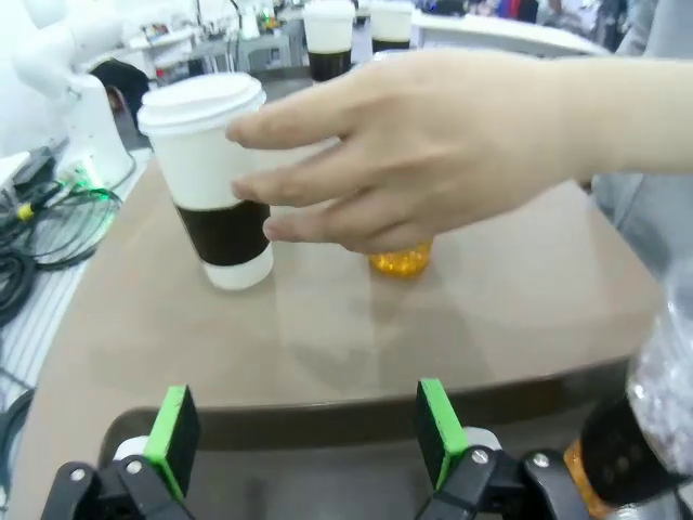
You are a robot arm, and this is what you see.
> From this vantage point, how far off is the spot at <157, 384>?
About 25.8 centimetres.
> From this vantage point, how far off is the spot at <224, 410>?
About 21.3 centimetres.
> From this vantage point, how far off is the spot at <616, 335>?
About 27.5 centimetres.
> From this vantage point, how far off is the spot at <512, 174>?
About 15.4 centimetres.
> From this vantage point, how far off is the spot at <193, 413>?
About 11.7 centimetres.
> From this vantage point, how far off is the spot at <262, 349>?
About 28.2 centimetres.
